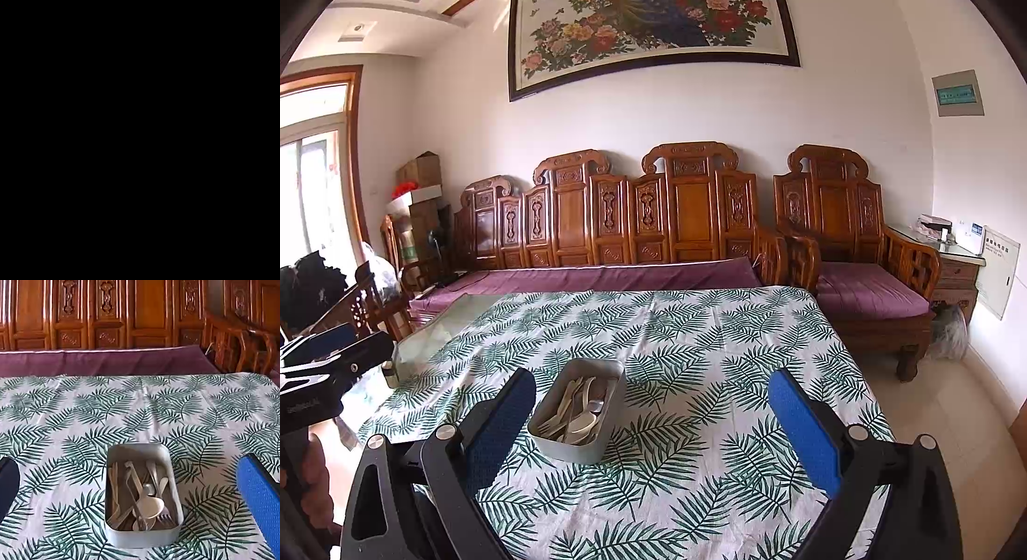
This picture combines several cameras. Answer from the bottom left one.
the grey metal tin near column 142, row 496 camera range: 483 millimetres
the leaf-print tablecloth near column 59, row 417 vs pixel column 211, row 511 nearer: Pixel column 211, row 511
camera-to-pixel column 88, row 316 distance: 1427 millimetres
